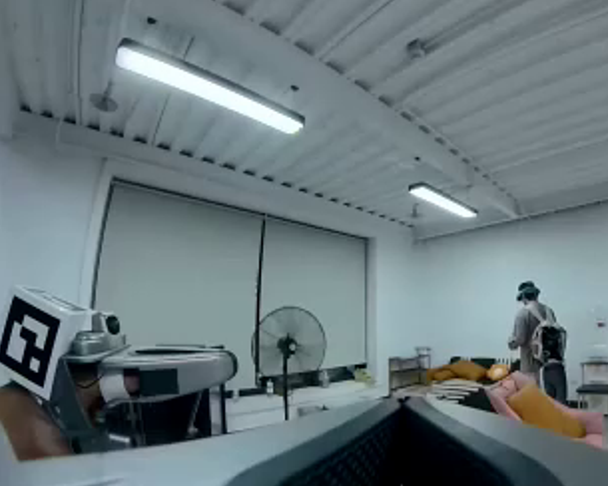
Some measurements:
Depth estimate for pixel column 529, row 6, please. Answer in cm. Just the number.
109.6

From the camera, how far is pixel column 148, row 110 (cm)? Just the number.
262.0

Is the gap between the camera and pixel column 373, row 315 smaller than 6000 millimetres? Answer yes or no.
yes

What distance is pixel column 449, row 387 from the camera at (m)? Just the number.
3.567

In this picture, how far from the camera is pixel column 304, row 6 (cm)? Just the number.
153.6

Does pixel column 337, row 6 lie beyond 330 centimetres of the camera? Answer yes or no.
no

